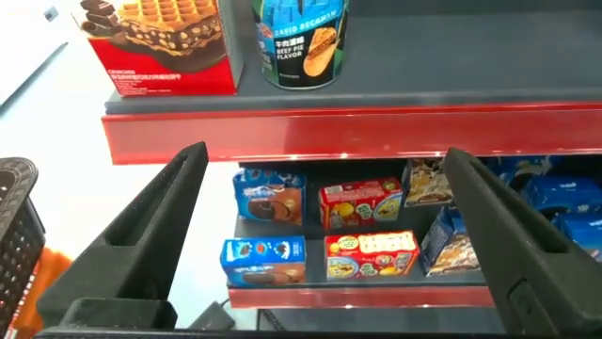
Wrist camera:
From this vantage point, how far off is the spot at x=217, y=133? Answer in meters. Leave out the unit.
0.241
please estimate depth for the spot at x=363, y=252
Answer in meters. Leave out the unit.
0.491
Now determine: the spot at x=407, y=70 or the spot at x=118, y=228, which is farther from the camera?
spot at x=407, y=70
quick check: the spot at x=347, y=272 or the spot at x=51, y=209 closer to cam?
spot at x=347, y=272
